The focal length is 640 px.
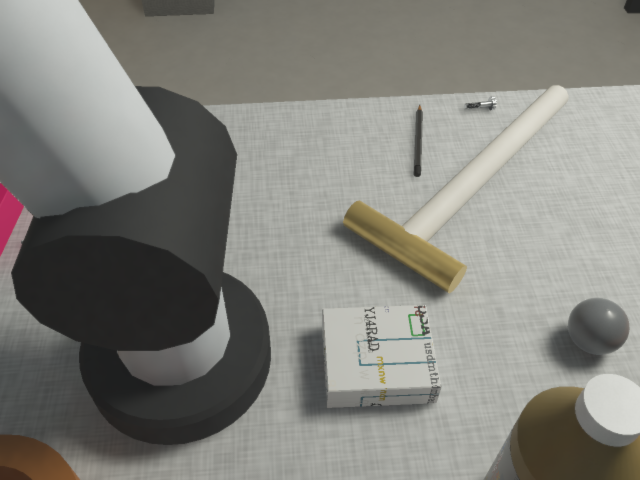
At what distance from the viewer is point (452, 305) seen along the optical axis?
1.695 feet

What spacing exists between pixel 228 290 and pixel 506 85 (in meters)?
2.01

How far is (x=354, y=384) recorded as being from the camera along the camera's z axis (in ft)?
1.45

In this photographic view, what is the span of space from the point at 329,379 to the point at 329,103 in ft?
1.13

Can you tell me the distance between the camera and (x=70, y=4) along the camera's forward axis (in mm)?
265

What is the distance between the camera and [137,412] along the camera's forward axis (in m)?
0.42

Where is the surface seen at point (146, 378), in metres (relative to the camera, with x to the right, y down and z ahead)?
(-0.116, 0.093, 0.427)

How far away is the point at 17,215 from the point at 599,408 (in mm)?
498

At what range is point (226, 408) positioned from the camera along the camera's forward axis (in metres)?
0.42

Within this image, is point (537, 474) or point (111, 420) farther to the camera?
point (111, 420)

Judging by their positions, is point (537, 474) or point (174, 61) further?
point (174, 61)

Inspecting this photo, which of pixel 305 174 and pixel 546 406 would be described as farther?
pixel 305 174

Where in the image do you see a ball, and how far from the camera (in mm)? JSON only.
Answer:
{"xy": [598, 326], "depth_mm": 460}

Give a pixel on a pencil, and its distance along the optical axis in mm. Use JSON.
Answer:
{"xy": [418, 142], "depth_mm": 636}

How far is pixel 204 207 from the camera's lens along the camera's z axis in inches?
13.02

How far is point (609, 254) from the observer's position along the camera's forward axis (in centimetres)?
55.3

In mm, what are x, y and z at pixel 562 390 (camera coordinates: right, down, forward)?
(128, 79, 336)

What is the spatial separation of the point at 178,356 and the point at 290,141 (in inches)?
11.92

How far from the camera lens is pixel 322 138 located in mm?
649
